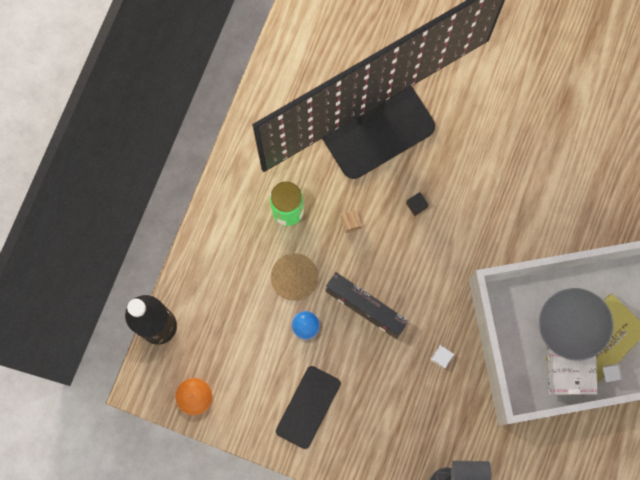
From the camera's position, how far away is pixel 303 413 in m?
2.405

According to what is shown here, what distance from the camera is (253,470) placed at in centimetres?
325.7

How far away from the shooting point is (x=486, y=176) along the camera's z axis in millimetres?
2501

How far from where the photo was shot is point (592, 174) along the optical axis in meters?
2.501

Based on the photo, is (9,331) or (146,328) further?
(9,331)

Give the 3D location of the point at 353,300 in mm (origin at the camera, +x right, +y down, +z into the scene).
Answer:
(66, 119, 2373)

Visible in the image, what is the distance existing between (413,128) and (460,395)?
558 millimetres

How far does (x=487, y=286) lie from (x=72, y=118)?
90.5cm

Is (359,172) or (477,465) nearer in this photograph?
(477,465)

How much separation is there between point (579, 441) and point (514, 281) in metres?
0.343

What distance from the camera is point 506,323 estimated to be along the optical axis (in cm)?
244.2

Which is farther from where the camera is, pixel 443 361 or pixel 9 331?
pixel 9 331

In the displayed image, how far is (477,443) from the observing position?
2.402 meters

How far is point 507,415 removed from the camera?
2293 millimetres

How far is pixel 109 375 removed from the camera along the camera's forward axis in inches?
130.08

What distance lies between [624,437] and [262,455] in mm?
722

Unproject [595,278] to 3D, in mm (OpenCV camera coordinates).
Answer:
(562, 78, 2459)
